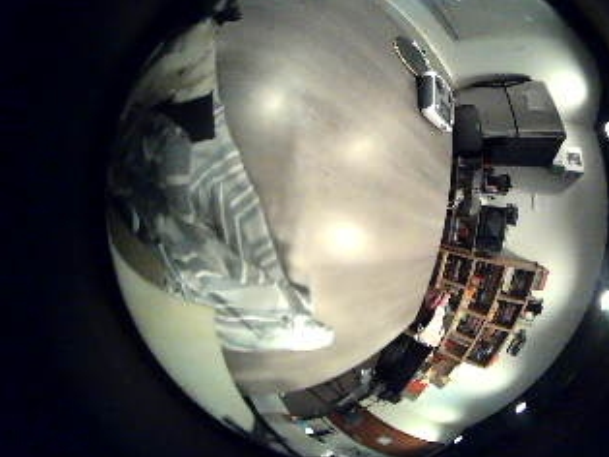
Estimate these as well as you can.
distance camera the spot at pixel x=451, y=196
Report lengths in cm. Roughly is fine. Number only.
118
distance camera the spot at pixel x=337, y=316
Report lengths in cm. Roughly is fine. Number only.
25
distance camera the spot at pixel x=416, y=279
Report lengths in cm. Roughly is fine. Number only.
33
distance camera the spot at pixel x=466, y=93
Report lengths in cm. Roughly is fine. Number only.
41
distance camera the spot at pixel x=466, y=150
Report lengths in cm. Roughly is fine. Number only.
52
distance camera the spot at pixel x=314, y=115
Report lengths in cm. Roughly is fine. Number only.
16
